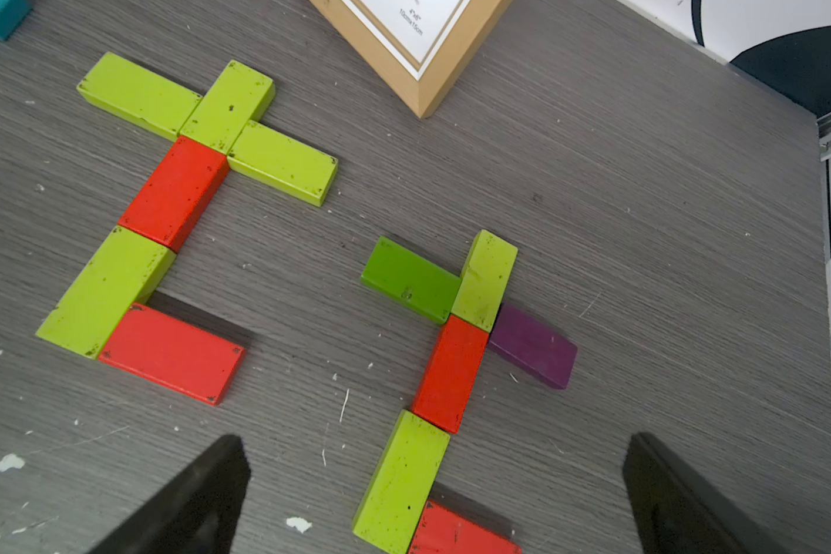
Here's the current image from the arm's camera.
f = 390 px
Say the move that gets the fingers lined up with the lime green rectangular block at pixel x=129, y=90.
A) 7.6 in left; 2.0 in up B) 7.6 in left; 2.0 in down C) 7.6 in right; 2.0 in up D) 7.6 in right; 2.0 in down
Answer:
A
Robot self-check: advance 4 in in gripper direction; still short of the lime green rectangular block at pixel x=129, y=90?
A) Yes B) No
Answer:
A
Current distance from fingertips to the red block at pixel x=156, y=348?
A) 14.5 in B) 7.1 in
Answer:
B
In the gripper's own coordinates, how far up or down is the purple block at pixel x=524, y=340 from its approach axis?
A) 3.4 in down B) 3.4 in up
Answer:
A
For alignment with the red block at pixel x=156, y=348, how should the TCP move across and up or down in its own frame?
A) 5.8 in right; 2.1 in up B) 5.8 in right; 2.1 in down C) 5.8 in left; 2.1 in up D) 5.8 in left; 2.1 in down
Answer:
D
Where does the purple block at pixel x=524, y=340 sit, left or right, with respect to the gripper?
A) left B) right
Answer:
B
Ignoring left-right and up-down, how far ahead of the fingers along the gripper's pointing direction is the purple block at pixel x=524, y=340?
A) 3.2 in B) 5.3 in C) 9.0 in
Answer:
B
